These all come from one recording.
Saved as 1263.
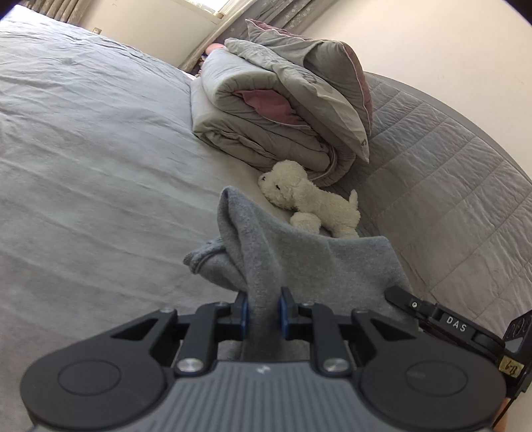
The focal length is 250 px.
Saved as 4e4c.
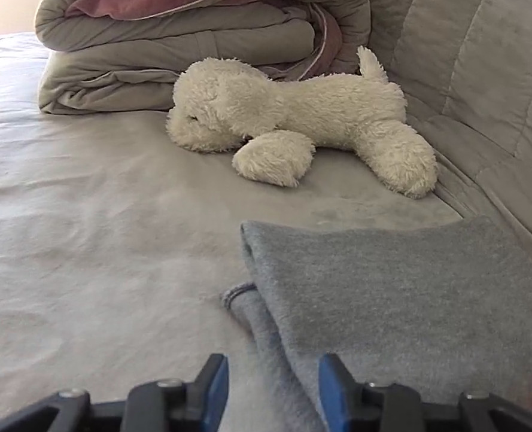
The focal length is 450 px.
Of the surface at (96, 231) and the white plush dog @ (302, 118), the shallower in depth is the surface at (96, 231).
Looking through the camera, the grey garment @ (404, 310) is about 253 mm away.
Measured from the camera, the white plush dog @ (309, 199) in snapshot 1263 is 570 mm away.
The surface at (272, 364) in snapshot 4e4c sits 242 mm from the camera.
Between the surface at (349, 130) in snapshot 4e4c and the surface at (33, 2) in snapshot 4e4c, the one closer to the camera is the surface at (349, 130) in snapshot 4e4c.
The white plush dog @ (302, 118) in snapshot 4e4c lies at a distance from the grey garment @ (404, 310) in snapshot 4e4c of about 308 mm.
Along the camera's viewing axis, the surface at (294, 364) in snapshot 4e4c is 219 mm out.
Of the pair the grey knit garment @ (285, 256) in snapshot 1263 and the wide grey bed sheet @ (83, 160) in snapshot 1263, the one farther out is the wide grey bed sheet.
